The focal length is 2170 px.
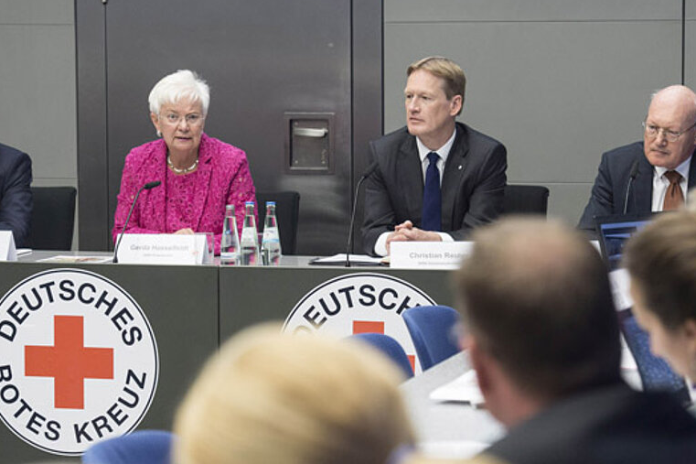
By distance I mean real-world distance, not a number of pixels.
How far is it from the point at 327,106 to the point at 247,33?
1.96 feet

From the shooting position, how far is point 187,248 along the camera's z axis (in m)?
7.45

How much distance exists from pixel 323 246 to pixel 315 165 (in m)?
0.45

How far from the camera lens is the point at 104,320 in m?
7.35

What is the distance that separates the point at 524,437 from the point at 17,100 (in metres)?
9.83

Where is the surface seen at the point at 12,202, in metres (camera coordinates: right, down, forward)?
(-1.40, -0.12, 9.03)

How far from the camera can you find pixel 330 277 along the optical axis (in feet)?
23.9

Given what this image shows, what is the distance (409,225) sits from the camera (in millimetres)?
8028

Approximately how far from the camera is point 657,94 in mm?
8680

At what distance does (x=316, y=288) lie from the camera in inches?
287

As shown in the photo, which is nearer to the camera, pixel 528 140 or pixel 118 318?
pixel 118 318

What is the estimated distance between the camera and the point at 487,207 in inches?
344

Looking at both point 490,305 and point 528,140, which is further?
point 528,140

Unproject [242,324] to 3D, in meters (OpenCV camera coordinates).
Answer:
(-0.36, 0.31, 7.36)

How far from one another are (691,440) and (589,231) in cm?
609

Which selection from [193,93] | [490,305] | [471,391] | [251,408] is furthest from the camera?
[193,93]

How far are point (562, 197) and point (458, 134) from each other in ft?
8.72

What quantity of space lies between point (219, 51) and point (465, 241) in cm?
414

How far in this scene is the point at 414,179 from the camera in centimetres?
891

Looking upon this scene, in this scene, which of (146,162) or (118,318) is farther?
(146,162)

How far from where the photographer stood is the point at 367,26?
11.6 m

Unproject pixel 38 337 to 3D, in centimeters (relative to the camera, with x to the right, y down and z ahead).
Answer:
(-105, 36, 736)

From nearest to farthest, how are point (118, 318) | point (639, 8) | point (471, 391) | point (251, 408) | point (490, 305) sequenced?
1. point (251, 408)
2. point (490, 305)
3. point (471, 391)
4. point (118, 318)
5. point (639, 8)
